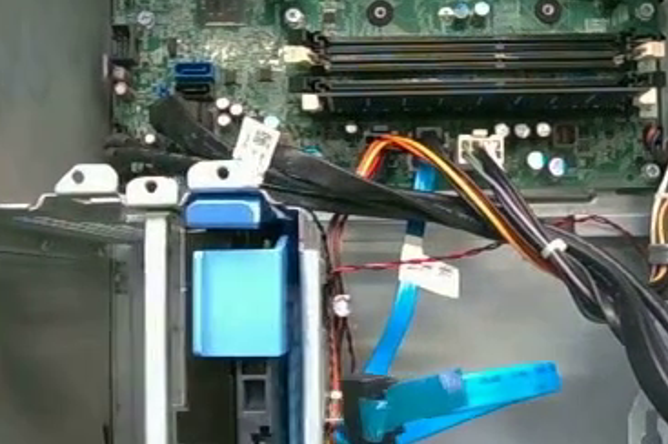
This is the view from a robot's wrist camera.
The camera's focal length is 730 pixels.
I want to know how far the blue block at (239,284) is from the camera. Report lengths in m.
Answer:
Approx. 0.177m.
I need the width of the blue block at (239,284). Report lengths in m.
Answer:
Approx. 0.022m.
